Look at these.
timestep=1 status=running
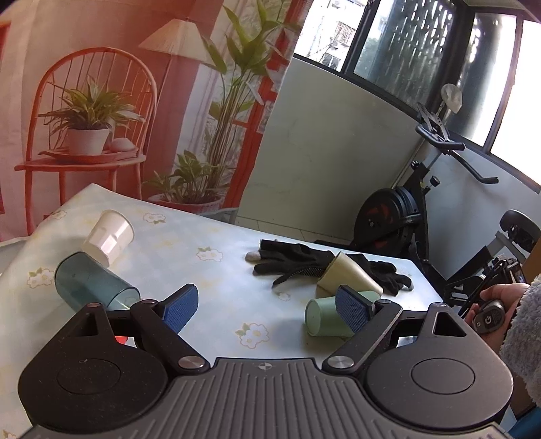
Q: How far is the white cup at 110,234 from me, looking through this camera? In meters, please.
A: 0.301
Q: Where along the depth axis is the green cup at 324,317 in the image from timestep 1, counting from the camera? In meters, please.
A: 0.320
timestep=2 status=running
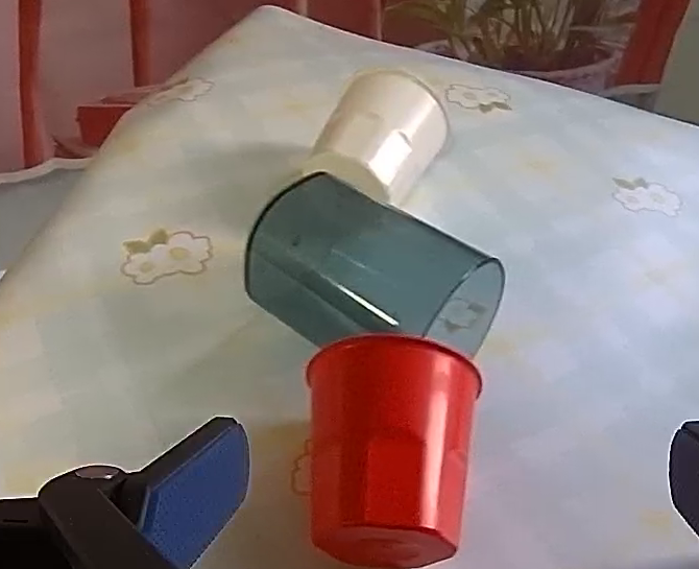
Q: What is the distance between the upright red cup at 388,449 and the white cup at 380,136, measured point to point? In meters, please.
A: 0.183
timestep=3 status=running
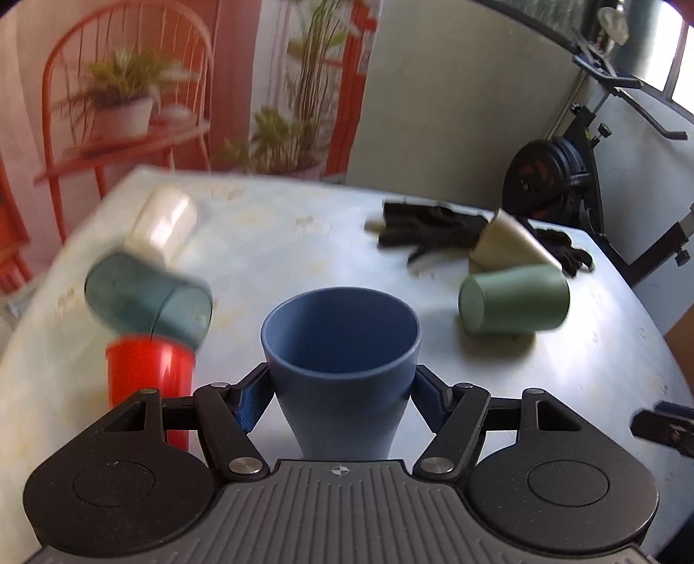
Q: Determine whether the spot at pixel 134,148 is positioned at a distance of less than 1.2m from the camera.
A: Yes
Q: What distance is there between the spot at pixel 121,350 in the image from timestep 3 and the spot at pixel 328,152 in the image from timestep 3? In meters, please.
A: 0.982
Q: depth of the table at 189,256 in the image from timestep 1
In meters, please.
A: 0.404
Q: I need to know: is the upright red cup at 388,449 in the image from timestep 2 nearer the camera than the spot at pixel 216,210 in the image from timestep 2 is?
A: Yes
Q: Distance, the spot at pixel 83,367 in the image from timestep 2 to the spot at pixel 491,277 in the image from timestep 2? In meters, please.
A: 0.181
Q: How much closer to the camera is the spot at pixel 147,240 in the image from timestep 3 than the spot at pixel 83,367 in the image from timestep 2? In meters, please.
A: 0.074
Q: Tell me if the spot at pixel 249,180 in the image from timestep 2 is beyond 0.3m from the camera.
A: Yes
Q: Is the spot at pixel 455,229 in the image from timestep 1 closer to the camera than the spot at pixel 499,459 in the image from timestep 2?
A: No
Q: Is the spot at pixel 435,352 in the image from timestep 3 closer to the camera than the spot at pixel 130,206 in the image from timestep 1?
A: Yes
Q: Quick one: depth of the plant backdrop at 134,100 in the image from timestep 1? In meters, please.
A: 0.633
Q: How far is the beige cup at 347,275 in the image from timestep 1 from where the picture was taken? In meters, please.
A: 0.406
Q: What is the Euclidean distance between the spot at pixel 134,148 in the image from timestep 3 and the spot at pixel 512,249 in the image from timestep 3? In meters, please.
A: 0.791
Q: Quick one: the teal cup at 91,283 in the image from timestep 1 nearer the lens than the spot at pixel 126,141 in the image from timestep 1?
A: Yes
